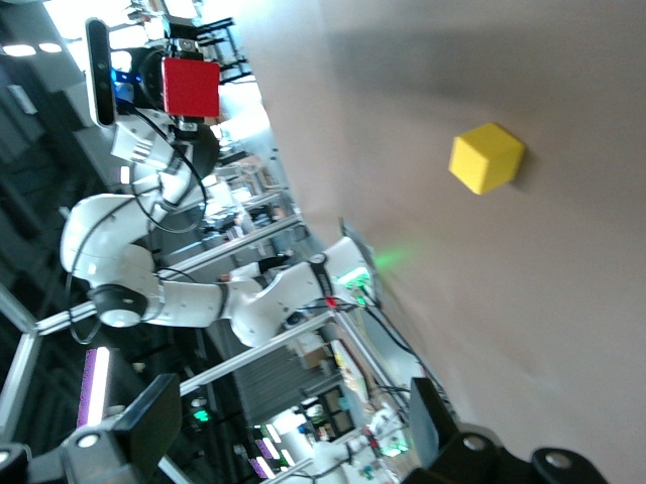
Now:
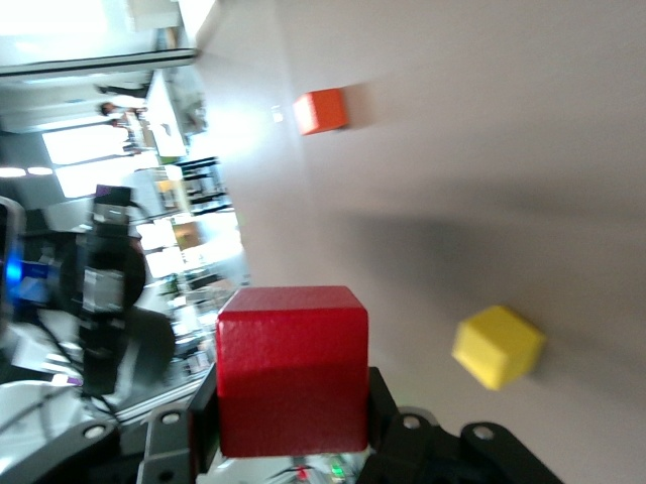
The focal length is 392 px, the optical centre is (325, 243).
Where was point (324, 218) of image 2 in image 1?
[341, 64]
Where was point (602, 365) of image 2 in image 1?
[565, 161]
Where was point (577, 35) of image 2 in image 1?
out of view
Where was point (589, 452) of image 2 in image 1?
[550, 238]
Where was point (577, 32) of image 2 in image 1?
out of view
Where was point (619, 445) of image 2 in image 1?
[571, 226]
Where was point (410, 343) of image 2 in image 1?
[418, 175]
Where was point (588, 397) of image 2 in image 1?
[553, 192]
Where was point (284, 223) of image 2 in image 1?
[303, 77]
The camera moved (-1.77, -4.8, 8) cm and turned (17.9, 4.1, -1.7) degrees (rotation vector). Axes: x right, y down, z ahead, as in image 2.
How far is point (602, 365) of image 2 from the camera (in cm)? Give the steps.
Same point in image 1: (565, 161)
Lens distortion: small
With the camera's turn undone = (565, 161) rotated by (-17.9, -4.1, 1.7) degrees = (526, 292)
Disparity in x = 526 - 602 = -76 px
Pixels from centre = 526 - 325 = 201 px
Depth = (focal length × move right - pixels from centre × move ahead) / disparity = (392 × (-1.77) - 201 × 8) / (-76) = (-693.84 - 1608) / (-76) = -2301.84 / (-76) = 30.3 cm
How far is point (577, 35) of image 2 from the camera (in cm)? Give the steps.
Same point in image 1: out of view, so can't triangulate
Depth ≈ 24.8 cm
